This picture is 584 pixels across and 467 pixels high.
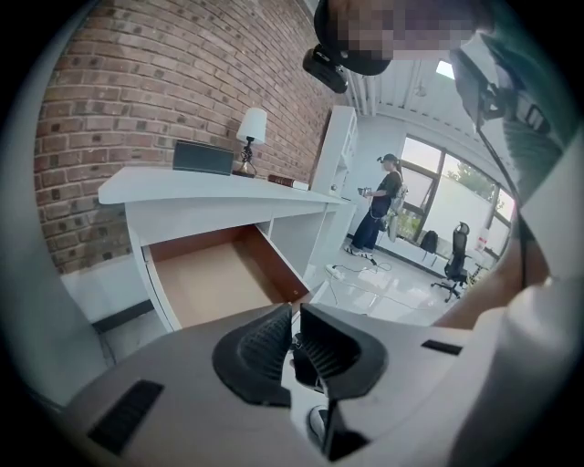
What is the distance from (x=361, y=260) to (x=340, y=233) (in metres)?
0.609

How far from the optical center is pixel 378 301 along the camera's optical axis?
43.78 inches

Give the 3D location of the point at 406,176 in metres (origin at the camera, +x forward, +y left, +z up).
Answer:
(2.188, -2.294, 1.157)

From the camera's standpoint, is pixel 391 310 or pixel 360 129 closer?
pixel 391 310

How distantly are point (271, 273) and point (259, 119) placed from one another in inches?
29.32

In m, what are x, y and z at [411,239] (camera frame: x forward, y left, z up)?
(2.375, -2.523, -0.119)

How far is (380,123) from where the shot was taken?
6.409 feet

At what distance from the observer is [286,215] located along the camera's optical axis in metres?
0.460

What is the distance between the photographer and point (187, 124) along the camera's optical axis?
43.1 cm

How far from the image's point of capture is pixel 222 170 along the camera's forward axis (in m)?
0.436

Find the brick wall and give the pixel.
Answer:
(136,99)

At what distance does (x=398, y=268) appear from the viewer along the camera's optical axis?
1.923 m

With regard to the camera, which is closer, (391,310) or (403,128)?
(391,310)

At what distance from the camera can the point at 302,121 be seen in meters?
1.089

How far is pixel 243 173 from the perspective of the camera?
683mm

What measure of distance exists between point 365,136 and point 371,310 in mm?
2876

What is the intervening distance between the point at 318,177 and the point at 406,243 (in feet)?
7.062

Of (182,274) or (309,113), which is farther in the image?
(309,113)
